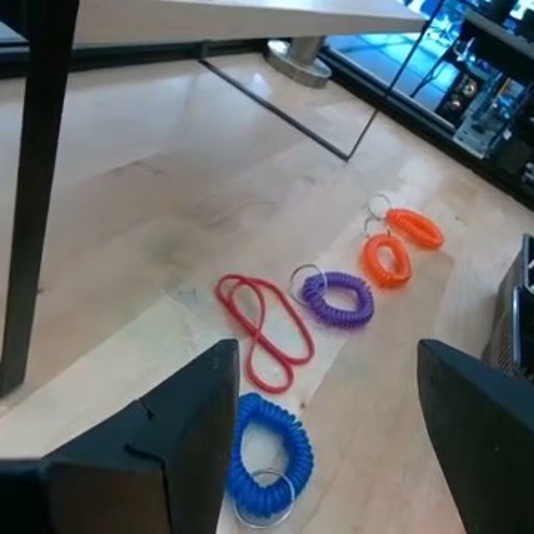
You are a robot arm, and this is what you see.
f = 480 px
> What is the distance that the fingertips are from the orange coil at (389, 279)? Roughly is fine.
252 millimeters
> left or right to line up w/ the blue coil at (264, 502)?
left
> What's the camera's distance to the purple coil at (333, 316)? Roughly is fine.
296 millimeters
> Would a 20 millimeters advance of the TCP along its approach vector fall short of the blue coil at (264, 502)? Yes or no?
yes
> How far must I translate sideways so my jaws align with the purple coil at (333, 316)? Roughly is fine.
right 20 millimeters
